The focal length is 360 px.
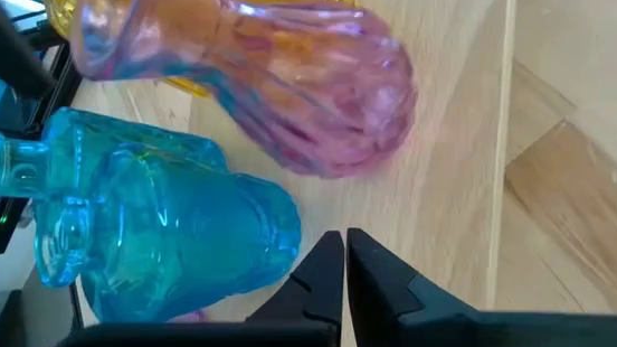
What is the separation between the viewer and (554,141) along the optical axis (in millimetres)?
155

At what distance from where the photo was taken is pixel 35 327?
288.8 cm

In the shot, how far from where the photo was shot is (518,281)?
0.157 meters

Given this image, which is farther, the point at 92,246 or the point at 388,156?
the point at 388,156

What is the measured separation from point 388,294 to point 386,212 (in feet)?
0.292

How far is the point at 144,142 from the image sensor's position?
0.181 meters

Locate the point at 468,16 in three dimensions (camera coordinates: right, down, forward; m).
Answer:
(0.062, -0.060, 0.140)

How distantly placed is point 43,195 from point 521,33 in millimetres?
227

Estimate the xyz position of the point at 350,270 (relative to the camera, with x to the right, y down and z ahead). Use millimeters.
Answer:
(10, 23, 85)

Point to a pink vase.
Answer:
[312, 82]

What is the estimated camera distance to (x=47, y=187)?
0.508 ft

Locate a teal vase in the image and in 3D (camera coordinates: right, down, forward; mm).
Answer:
(167,227), at (-47, 18, 121)

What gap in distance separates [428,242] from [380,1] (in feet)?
0.356

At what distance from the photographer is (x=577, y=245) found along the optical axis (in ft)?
0.479

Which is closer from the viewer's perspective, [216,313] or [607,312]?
[607,312]

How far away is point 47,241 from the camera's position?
0.123 m

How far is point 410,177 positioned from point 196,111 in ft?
0.529

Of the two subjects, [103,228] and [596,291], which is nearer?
[103,228]

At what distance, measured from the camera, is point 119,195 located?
0.124 m
